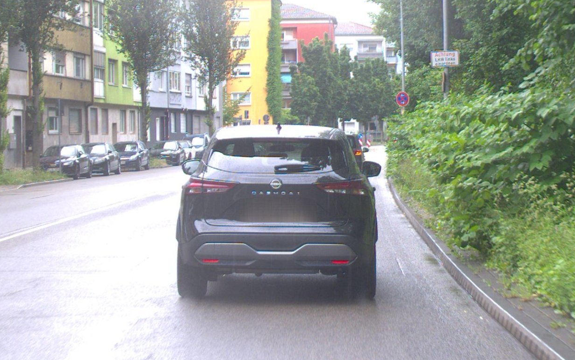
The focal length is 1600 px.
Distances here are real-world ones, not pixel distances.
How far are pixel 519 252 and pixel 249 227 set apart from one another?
126 inches

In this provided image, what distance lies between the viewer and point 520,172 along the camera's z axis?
16.8 metres

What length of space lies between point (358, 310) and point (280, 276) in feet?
2.36

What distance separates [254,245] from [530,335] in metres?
2.77

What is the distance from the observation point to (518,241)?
1548 cm

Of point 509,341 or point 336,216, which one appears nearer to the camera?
point 509,341

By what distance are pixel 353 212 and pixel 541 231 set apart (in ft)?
9.51

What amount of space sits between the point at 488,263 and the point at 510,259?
70 centimetres

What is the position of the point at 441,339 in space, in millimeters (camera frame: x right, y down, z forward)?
(1139, 1169, 11855)

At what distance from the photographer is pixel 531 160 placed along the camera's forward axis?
53.7ft

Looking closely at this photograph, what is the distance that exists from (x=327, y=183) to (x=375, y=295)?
3.45 ft

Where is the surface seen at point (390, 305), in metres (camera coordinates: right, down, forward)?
(0.87, 1.05, 13.55)

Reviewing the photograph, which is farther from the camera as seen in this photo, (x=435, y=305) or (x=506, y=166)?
(x=506, y=166)

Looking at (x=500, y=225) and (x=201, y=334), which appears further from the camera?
(x=500, y=225)

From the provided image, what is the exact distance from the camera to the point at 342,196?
13.5 m

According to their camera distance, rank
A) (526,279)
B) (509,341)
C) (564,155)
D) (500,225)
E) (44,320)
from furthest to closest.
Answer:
1. (500,225)
2. (564,155)
3. (526,279)
4. (44,320)
5. (509,341)

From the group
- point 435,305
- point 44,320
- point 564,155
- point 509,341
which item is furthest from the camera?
point 564,155

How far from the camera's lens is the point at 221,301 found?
14.4 m

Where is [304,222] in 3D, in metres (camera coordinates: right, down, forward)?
(0.14, 0.35, 13.52)

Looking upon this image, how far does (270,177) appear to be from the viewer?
13.5m

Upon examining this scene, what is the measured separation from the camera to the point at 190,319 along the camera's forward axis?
13.3 meters

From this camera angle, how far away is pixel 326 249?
1353 cm

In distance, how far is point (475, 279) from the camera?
16.3 m
